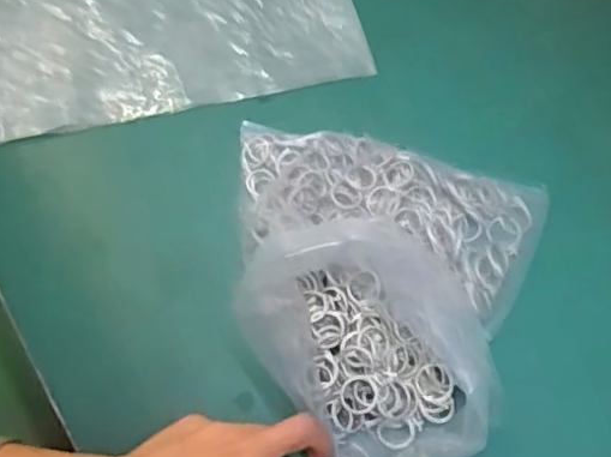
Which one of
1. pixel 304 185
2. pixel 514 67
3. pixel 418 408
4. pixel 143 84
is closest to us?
pixel 418 408

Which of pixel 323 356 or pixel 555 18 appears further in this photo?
pixel 555 18

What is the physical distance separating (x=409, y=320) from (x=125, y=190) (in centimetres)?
21.2

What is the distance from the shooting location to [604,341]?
1.568 ft

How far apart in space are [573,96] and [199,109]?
296 millimetres

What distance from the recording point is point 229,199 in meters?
0.484

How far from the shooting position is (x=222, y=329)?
0.439 metres

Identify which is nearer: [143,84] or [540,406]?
[540,406]

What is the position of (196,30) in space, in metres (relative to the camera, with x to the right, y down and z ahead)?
(-0.085, -0.154, 0.544)

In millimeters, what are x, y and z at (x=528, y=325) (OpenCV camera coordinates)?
(149, 65, 480)

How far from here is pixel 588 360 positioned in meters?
0.471

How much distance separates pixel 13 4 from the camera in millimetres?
547

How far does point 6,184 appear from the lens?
48.3cm

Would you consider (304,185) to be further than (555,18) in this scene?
No

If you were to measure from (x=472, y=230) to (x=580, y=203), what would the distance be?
10.6cm

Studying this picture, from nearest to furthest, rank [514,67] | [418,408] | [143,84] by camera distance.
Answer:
[418,408], [143,84], [514,67]

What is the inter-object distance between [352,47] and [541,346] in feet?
0.854

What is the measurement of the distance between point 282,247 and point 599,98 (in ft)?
0.961

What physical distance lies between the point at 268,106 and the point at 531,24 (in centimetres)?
24.0

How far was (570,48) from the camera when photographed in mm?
582

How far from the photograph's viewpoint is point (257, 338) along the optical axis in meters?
0.427

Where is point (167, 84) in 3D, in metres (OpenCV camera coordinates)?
(-0.103, -0.107, 0.520)

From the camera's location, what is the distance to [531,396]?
17.80 inches
